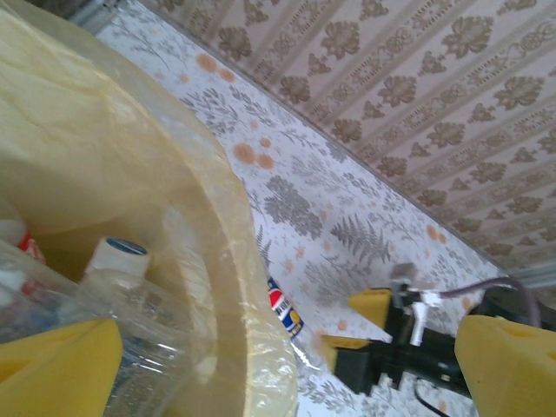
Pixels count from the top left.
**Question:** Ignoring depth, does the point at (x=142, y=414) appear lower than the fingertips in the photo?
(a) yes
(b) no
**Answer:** (a)

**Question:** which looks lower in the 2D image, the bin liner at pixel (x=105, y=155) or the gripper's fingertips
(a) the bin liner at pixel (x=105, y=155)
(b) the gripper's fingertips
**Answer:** (b)

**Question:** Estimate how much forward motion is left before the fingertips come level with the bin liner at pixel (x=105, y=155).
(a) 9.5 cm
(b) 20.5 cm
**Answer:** (a)

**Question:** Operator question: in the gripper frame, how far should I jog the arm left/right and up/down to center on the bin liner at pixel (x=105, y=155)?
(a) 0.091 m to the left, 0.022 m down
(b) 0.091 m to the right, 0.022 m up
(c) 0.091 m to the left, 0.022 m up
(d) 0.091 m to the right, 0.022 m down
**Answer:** (c)

